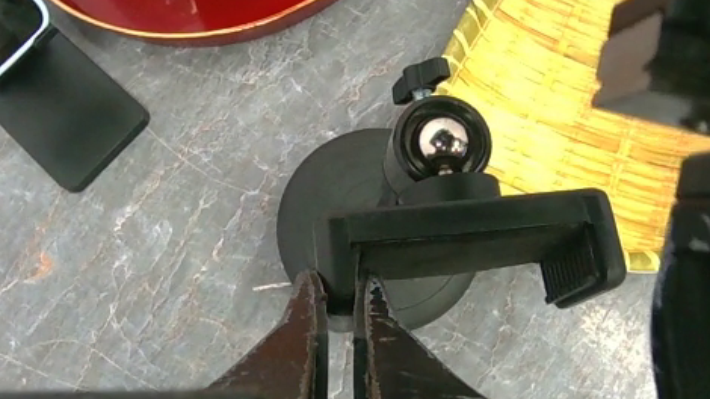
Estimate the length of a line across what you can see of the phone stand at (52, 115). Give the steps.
Actual size ≈ 6.9 cm
Endpoints: (23, 148), (97, 66)
Size in pixels = √((97 - 23)² + (148 - 66)²) = 110 px
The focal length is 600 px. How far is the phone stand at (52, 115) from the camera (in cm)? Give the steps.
Distance = focal length × actual size / size in pixels = 600 × 6.9 / 110 = 37.6 cm
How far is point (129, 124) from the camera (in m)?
0.368
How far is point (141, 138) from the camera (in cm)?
37.1
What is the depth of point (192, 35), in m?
0.355
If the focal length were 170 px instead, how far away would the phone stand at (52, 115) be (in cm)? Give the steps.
Distance = focal length × actual size / size in pixels = 170 × 6.9 / 110 = 10.7 cm
